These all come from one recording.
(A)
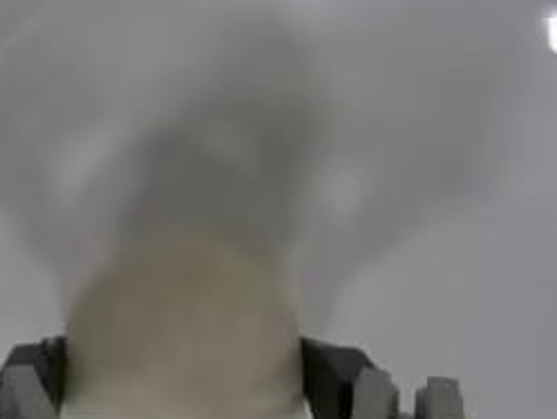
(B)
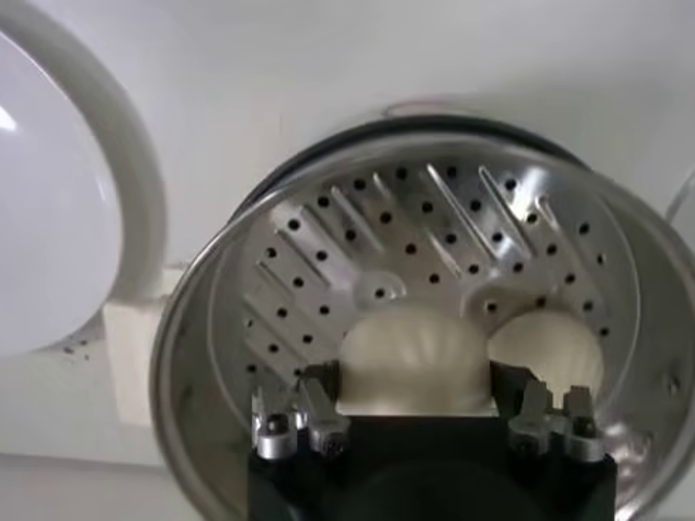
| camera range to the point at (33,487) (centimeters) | 55.4 |
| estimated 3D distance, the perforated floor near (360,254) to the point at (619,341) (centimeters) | 18.1 |
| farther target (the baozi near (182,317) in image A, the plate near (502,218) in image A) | plate |
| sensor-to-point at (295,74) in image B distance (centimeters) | 38.1 |
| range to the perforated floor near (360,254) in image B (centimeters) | 28.2 |
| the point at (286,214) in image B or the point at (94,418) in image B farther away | point at (94,418) in image B |
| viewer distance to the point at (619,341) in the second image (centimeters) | 29.3 |
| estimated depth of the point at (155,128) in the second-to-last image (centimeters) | 24.9 |
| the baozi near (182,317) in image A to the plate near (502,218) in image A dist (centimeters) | 12.4 |
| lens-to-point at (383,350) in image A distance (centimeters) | 27.8 |
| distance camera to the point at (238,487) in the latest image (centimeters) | 29.3 |
